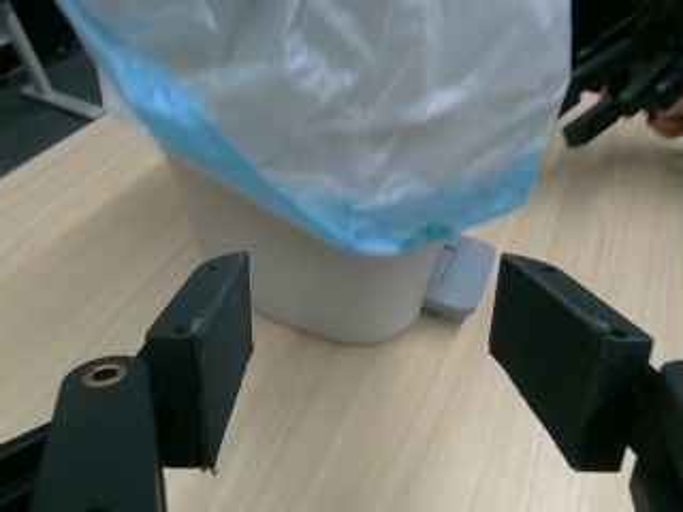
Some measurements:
<question>From the camera's viewpoint, is the bin wall seen at (x=308, y=282) closer in than the bag seen at (x=351, y=118)?</question>
<answer>no</answer>
<question>From the camera's viewpoint, is the point at (x=617, y=301) closer in than the point at (x=395, y=453)?</question>
<answer>no</answer>
<question>From the camera's viewpoint, is the point at (x=477, y=280) closer in than the point at (x=52, y=466)?</question>
<answer>no</answer>
<question>Work out how far the point at (x=344, y=421) is from the bag seen at (x=351, y=118).</question>
<answer>About 18.5 cm, straight-line.</answer>
<question>depth from camera for the point at (x=477, y=432)</question>
<answer>The depth is 27.0 cm.</answer>
